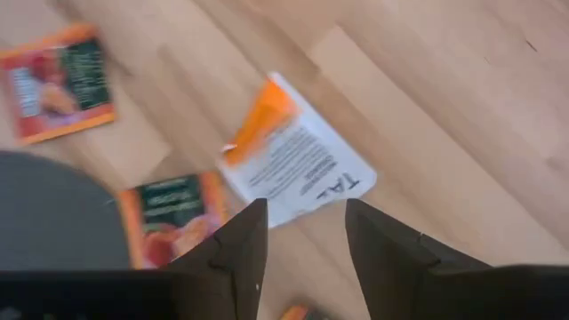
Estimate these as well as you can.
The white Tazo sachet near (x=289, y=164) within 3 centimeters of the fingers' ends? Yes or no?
No

